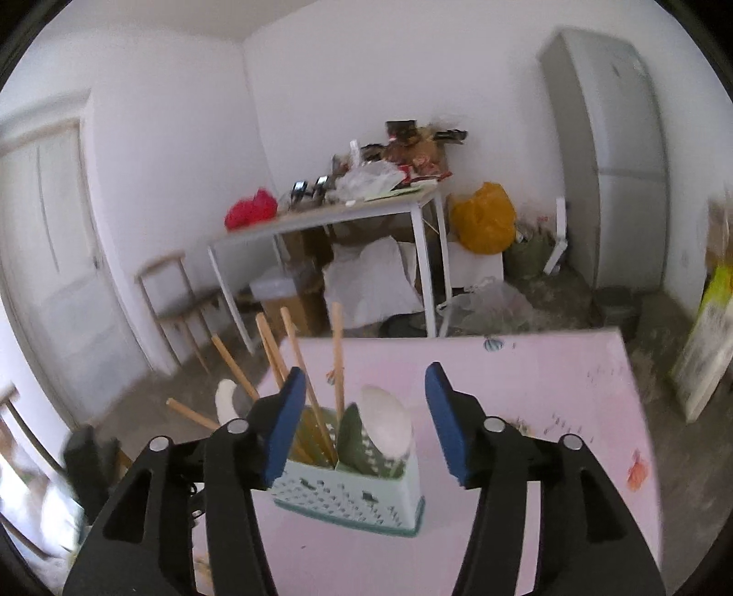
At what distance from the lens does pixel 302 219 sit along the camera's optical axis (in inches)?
40.32

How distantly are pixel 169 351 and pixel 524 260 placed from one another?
242.7 centimetres

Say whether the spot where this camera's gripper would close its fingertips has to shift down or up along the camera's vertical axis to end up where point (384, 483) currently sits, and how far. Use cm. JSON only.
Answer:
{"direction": "down", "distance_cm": 8.8}

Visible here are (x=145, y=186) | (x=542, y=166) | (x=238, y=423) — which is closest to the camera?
(x=238, y=423)

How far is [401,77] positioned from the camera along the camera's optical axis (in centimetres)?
159.8

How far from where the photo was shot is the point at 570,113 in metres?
1.062

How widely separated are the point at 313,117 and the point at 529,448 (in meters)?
2.547

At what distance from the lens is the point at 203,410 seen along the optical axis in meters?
1.180

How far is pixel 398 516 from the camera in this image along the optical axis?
200 millimetres

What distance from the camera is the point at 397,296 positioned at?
1.604 m

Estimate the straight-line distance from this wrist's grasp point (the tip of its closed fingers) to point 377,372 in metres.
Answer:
0.376

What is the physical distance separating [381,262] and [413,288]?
0.237 m

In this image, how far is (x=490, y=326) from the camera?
4.007 ft

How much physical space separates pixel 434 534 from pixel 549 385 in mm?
280

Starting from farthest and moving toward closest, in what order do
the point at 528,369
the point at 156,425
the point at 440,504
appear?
the point at 156,425 > the point at 528,369 > the point at 440,504

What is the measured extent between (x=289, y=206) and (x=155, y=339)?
123.5 centimetres

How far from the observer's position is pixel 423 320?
1551mm

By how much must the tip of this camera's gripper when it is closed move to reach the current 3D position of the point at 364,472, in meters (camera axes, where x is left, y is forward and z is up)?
(0.000, 0.060, -0.092)

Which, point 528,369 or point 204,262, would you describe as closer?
point 528,369

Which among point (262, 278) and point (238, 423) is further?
point (262, 278)

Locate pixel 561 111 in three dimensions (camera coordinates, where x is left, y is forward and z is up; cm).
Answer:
(-129.3, 116.9, 125.9)

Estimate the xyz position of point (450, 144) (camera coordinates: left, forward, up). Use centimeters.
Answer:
(-62.2, 173.0, 114.4)

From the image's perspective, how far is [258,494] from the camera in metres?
0.297

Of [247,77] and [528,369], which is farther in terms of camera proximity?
[247,77]

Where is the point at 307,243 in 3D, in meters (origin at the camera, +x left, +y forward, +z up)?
(0.406, 1.981, 0.439)

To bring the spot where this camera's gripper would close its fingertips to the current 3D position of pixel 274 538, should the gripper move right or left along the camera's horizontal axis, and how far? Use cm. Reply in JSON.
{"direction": "left", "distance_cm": 10.6}

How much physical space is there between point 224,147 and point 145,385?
6.434 ft
